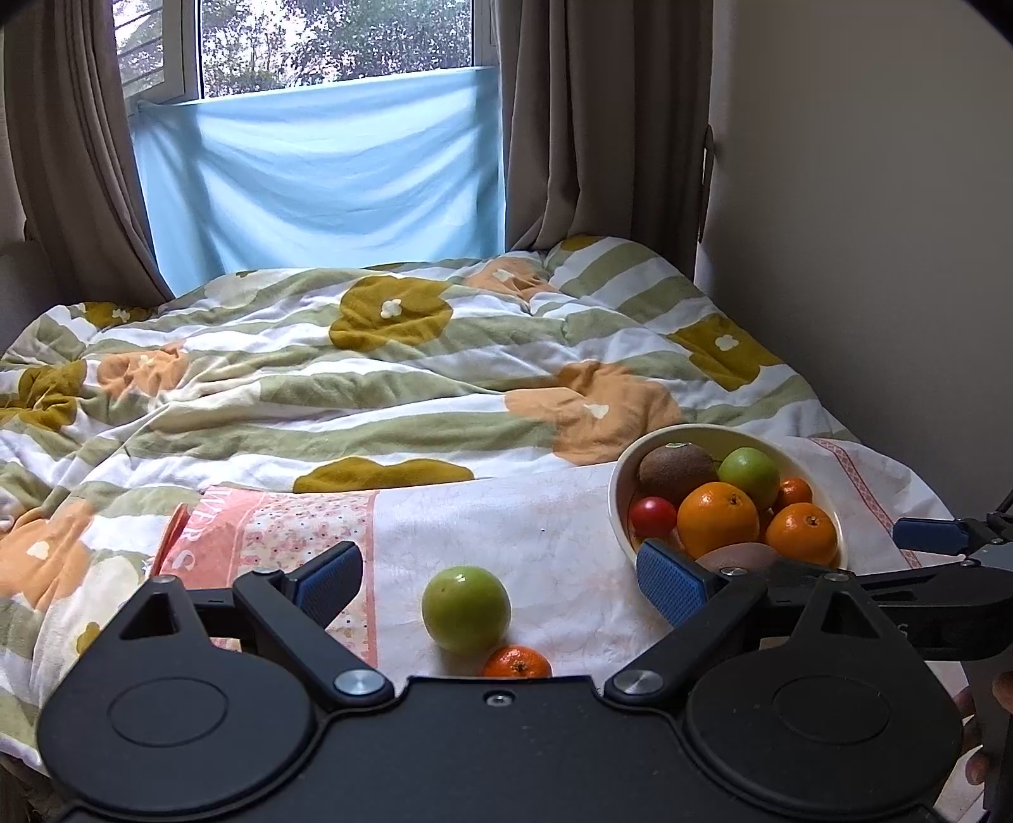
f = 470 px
**Question:** Looking at this photo, is the small mandarin or the bowl farther from where the picture was taken? Return JSON.
**Answer:** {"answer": "bowl"}

**Question:** In the real world, how wide is the green apple? Answer in inches. Return JSON.
**Answer:** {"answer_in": 2.0}

**Question:** How far is the floral quilt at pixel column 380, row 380 located from the small mandarin at pixel column 516, row 662? Answer in inches. Return JSON.
**Answer:** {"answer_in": 24.7}

